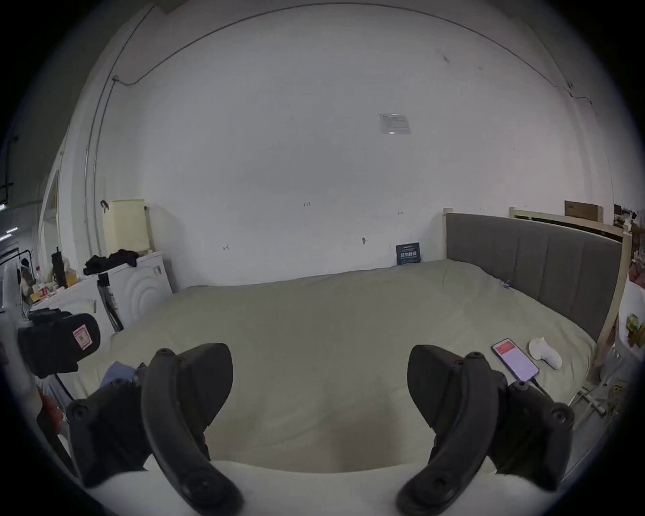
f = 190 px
The z-distance from the camera to the spot at pixel x=167, y=241 is 1.291 meters.
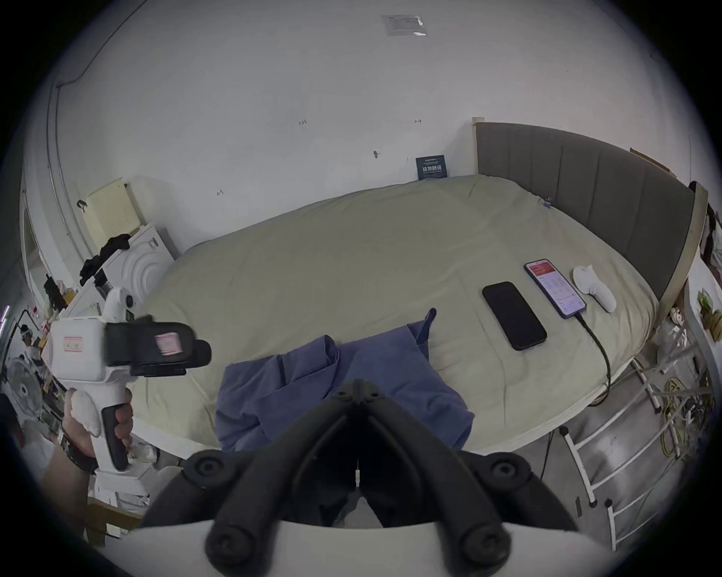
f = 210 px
The z-distance from the camera to the spot at pixel x=205, y=377 is 0.349 meters.
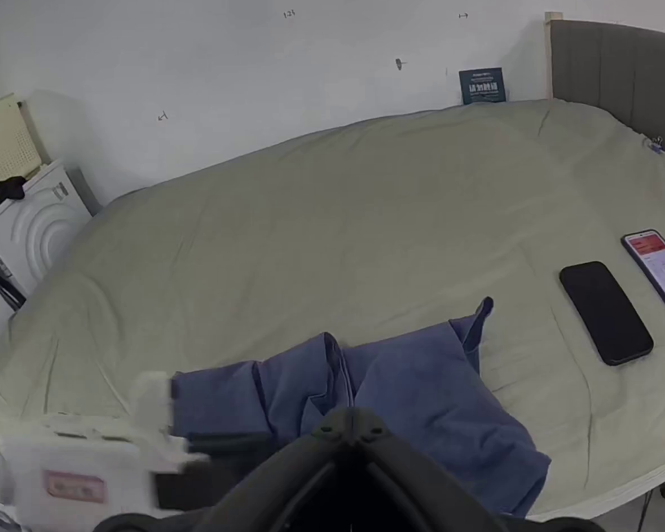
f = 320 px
The z-distance from the camera to the spot at pixel x=566, y=291 is 0.327 meters.
